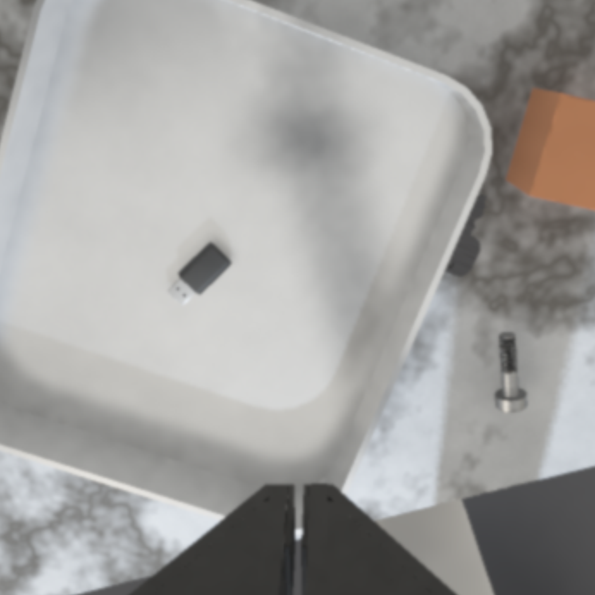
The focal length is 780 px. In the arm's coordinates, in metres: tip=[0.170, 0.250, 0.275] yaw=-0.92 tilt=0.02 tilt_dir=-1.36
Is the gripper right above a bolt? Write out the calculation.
Bolt: pixel (509, 377)
Going straight down, the gripper lands at: (305, 210)
Offset right in the image ≈ 0.119 m
Offset up in the image ≈ -0.099 m
Image right, in the arm's axes = (cos(yaw), sin(yaw)) = (cos(-0.92), sin(-0.92)) = (0.606, -0.796)
Image up, in the arm's axes = (-sin(yaw), cos(yaw)) = (0.796, 0.606)
Move = offset right * image right + offset up * image up = 0.119 * (0.606, -0.796) + (-0.099) * (0.796, 0.606) = (-0.007, -0.155) m
New position = tip + move = (0.170, 0.250) + (-0.007, -0.155) = (0.163, 0.095) m
Distance to move = sqrt((-0.007)^2 + (-0.155)^2) = 0.155 m
Lined up (within 0.02 m)? 0.155 >= 0.02, so no
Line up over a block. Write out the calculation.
Block: pixel (582, 152)
Going straight down, the gripper lands at: (305, 210)
Offset right in the image ≈ 0.137 m
Offset up in the image ≈ 0.036 m
Image right, in the arm's axes = (cos(yaw), sin(yaw)) = (cos(-0.92), sin(-0.92)) = (0.606, -0.796)
Image up, in the arm's axes = (-sin(yaw), cos(yaw)) = (0.796, 0.606)
Move = offset right * image right + offset up * image up = 0.137 * (0.606, -0.796) + 0.036 * (0.796, 0.606) = (0.112, -0.087) m
New position = tip + move = (0.170, 0.250) + (0.112, -0.087) = (0.282, 0.163) m
Distance to move = sqrt(0.112^2 + (-0.087)^2) = 0.142 m
Lined up to begin with (within 0.02 m)? 0.142 >= 0.02, so no
